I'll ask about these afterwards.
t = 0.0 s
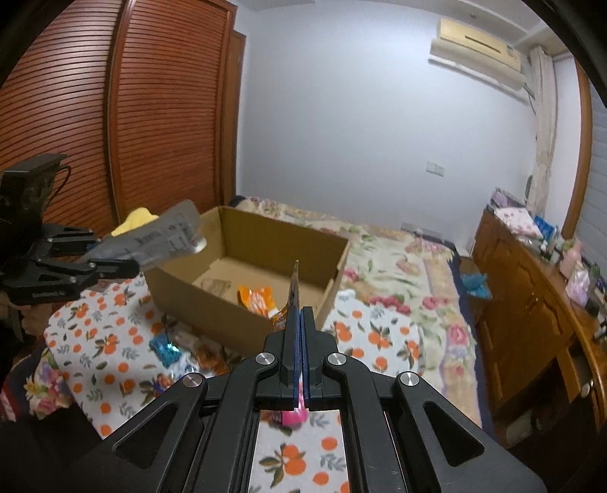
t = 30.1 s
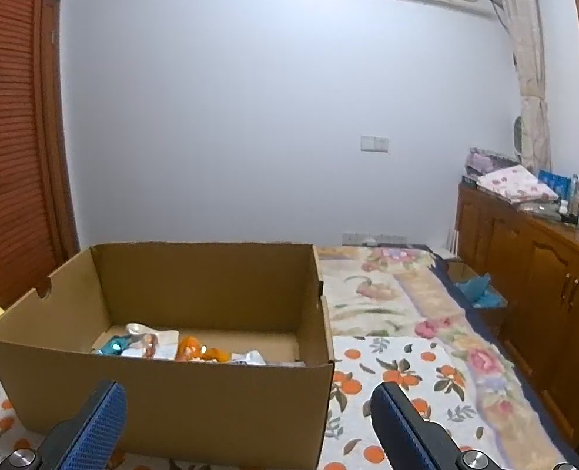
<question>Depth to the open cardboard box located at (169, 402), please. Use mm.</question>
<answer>237 millimetres.</answer>
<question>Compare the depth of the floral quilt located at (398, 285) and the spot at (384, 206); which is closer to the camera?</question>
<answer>The floral quilt located at (398, 285).</answer>
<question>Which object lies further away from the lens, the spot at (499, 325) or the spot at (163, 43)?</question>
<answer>The spot at (163, 43).</answer>
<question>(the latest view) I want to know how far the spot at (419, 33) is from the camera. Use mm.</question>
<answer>1885 millimetres.</answer>
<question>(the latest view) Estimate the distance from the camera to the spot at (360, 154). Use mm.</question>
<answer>2134 millimetres.</answer>
